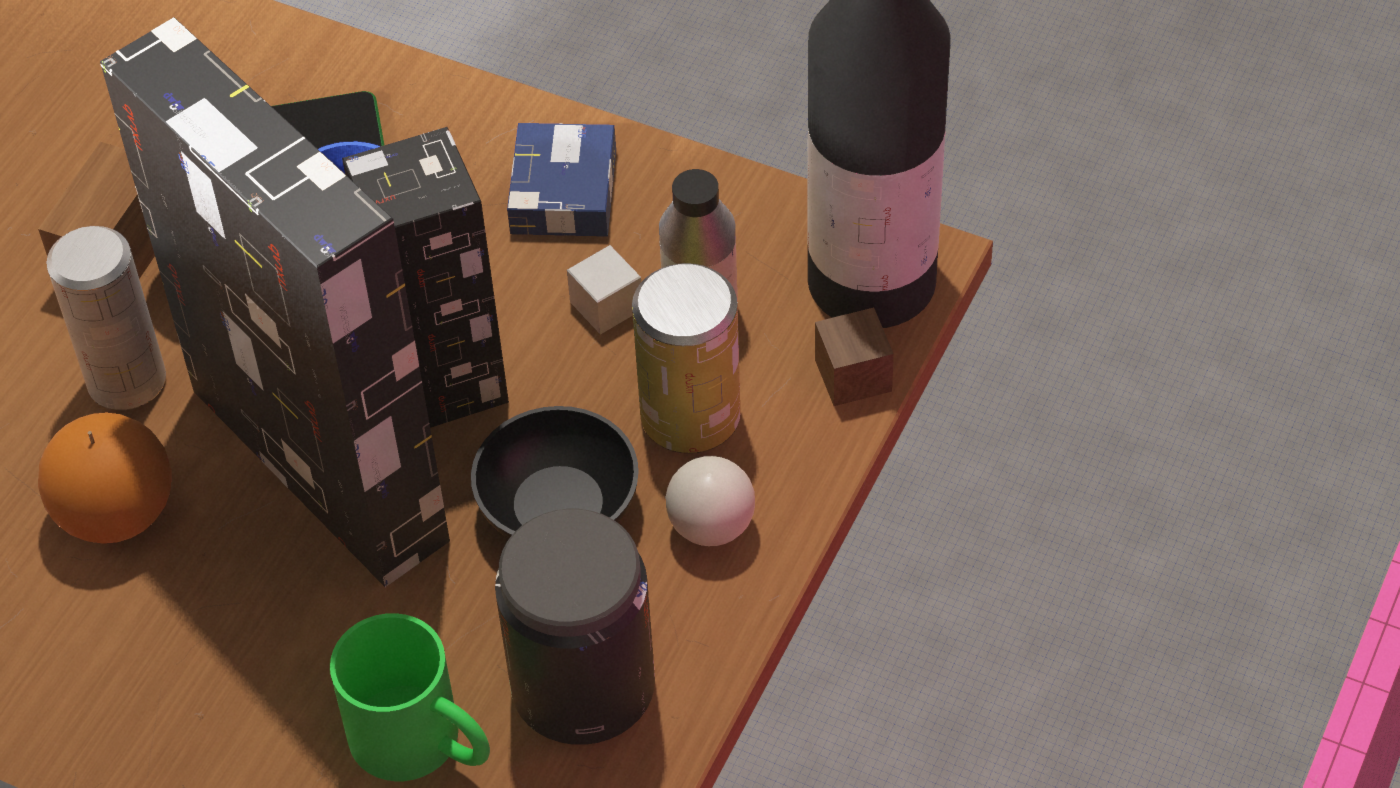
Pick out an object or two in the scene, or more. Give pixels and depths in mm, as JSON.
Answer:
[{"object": "ball", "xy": [710, 501], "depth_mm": 1753}, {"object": "box", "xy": [283, 297], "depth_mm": 1607}]

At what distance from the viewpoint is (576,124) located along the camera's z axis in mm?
1981

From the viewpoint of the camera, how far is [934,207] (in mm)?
1831

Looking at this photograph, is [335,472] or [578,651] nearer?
[578,651]

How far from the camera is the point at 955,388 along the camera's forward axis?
298.0 centimetres

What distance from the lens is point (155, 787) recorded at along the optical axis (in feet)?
5.577

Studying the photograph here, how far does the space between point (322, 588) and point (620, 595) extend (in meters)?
0.258

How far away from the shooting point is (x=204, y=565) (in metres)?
1.797

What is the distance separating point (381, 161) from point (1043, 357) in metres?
1.396

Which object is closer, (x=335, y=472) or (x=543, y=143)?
(x=335, y=472)

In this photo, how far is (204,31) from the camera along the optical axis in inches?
82.12

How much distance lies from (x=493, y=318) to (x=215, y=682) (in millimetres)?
287

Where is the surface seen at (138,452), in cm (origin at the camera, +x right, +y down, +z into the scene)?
(-35.2, 3.7, 176.7)

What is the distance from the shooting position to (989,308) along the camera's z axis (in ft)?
9.986

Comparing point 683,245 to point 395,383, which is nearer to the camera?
point 395,383

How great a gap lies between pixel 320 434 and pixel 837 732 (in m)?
1.131

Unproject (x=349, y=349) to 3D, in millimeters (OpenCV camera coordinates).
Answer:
(-199, -25, 1598)

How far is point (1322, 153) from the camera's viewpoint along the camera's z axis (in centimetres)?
316.5
